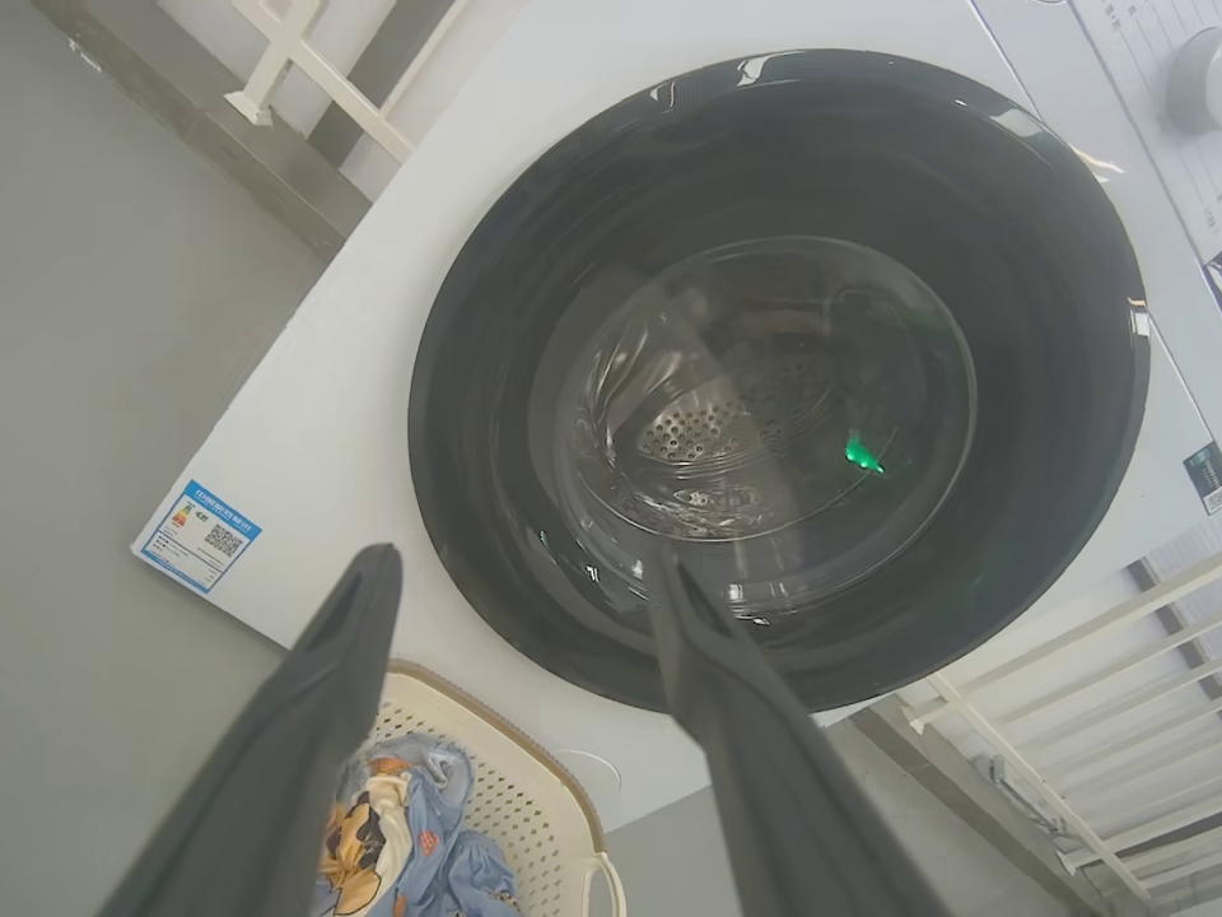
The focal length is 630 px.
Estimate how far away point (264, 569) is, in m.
0.545
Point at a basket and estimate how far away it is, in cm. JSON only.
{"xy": [531, 810], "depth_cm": 60.1}
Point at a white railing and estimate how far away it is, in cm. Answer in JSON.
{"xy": [253, 103], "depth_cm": 116.2}
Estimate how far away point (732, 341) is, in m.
0.447
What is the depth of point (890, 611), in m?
0.499
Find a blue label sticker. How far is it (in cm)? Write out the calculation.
Position in the image: (203, 536)
Opposite edges: (165, 514), (232, 564)
Size in pixels = sqrt((232 - 165)^2 + (564 - 514)^2) = 84 px
True size ≈ 6.7 cm
Depth = focal length * true size / size in pixels = 630 * 6.7 / 84 = 50.2 cm
